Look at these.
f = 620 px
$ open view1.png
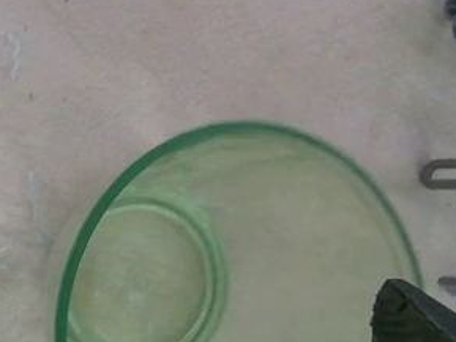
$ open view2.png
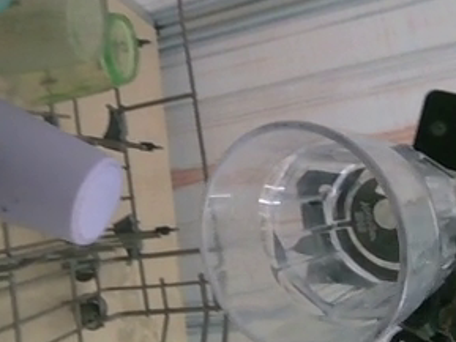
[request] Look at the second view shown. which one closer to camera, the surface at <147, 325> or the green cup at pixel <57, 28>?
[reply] The green cup at pixel <57, 28>.
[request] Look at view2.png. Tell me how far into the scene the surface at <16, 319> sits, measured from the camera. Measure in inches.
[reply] About 20.4 inches from the camera.
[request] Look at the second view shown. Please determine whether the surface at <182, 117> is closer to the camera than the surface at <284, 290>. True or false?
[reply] False.
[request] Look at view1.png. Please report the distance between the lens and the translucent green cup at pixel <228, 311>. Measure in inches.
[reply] 8.9 inches or so.
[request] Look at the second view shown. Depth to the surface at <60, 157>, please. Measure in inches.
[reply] About 15.0 inches.
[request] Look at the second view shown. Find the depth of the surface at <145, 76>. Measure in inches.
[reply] The camera is 35.4 inches from the surface at <145, 76>.
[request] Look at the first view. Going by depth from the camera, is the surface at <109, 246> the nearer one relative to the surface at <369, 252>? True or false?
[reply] True.
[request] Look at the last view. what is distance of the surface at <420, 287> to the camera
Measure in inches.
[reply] Looks like 8.5 inches.
